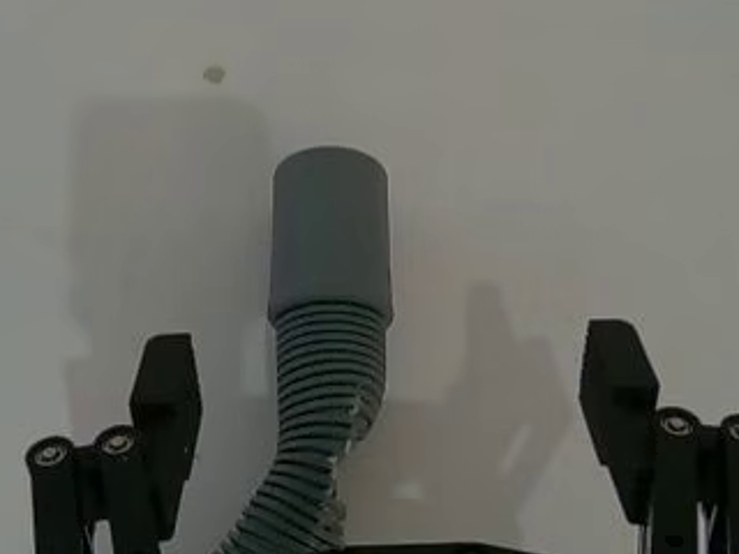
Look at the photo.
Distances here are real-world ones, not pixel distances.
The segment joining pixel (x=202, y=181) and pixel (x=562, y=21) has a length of 112 mm.
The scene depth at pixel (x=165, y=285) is 219 mm.
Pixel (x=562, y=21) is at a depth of 255 mm.
